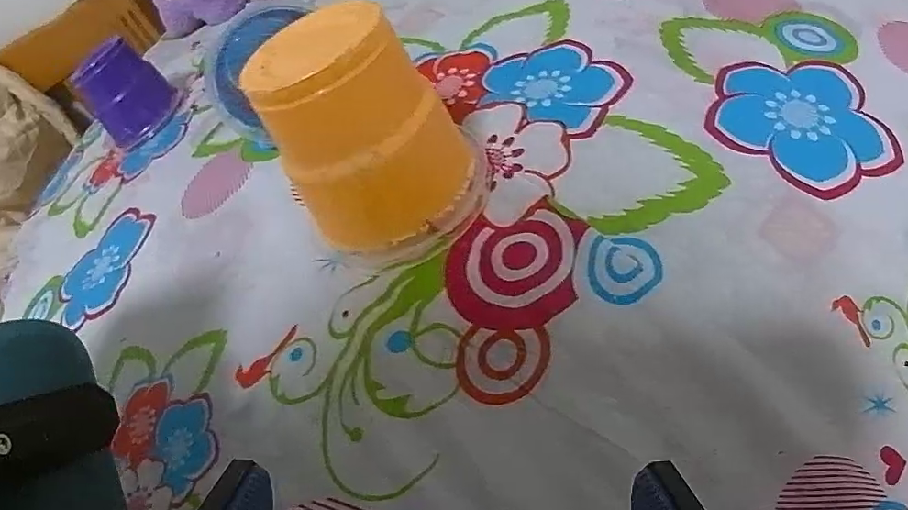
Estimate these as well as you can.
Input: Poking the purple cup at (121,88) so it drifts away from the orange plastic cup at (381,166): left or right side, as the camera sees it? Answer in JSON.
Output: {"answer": "right"}
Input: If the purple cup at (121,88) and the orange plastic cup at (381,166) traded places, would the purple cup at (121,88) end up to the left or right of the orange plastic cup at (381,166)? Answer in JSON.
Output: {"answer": "right"}
